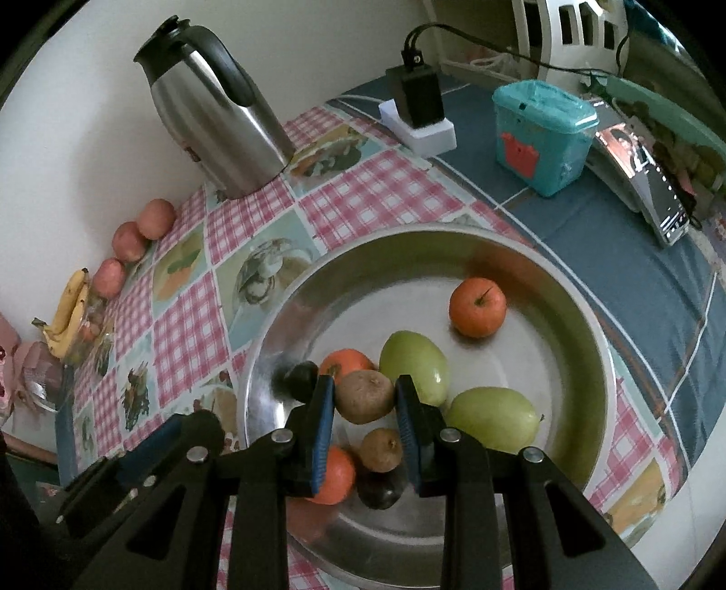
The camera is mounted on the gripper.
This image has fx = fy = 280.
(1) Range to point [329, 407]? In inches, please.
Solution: 4.1 in
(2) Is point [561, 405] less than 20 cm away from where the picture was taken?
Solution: yep
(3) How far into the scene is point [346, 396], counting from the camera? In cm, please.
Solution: 11.2 cm
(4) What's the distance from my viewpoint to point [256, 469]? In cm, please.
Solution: 6.3 cm
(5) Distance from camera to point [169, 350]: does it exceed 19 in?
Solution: nope
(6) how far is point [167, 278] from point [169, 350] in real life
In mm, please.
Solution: 117 mm
